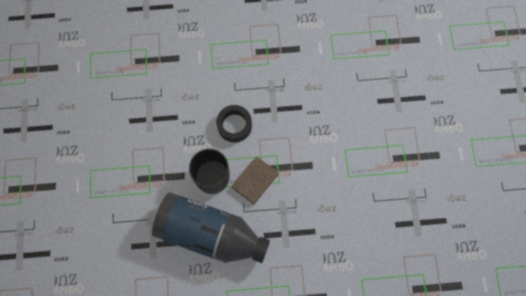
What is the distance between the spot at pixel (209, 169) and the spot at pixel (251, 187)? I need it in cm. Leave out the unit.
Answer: 6.0
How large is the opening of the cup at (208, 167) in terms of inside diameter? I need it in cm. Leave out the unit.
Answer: 4.5
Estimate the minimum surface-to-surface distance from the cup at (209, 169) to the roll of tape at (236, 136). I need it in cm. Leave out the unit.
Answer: 2.9
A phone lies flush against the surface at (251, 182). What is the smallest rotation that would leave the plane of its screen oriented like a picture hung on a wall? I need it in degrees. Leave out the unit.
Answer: 90
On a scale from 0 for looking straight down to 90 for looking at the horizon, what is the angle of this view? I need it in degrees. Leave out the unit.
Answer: 16
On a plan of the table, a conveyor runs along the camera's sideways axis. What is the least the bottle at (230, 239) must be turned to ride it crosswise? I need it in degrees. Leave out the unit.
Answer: 69
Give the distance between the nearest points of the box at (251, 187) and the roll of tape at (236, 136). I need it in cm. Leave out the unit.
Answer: 3.0
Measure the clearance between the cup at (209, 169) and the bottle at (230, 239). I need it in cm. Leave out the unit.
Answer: 1.7
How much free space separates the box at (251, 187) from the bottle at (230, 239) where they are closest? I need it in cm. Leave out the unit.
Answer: 2.9
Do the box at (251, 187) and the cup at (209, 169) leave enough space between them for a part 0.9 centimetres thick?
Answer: no
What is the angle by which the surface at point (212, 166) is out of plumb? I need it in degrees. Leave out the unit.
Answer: 89
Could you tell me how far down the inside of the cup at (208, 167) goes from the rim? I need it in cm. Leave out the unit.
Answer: 4.9
